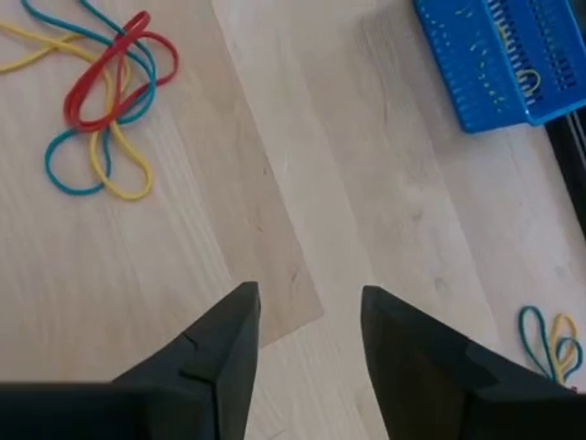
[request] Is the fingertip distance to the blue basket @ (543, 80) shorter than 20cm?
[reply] No.
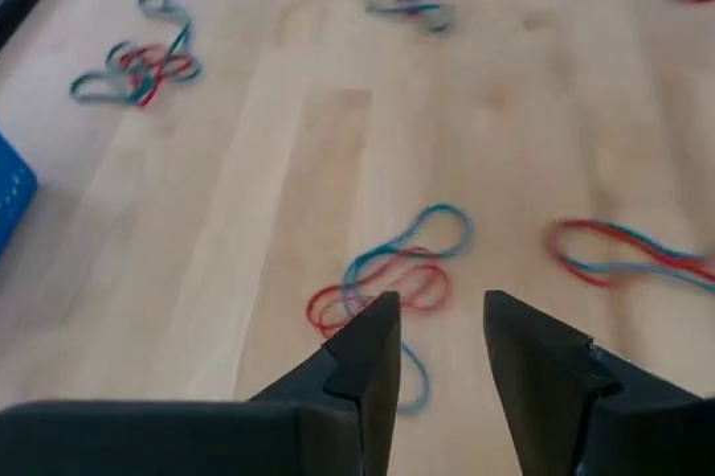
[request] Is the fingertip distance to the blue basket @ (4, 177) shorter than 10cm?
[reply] No.
